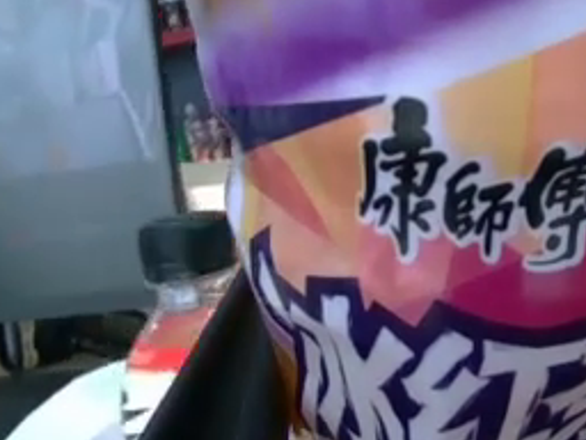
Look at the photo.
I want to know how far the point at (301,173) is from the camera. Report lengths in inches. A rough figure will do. 3 in
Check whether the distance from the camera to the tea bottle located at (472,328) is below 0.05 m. no
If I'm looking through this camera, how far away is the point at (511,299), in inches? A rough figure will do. 3 in
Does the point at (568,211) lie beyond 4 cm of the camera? yes
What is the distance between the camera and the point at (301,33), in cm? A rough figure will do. 6 cm
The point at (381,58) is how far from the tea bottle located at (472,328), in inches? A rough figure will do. 1 in
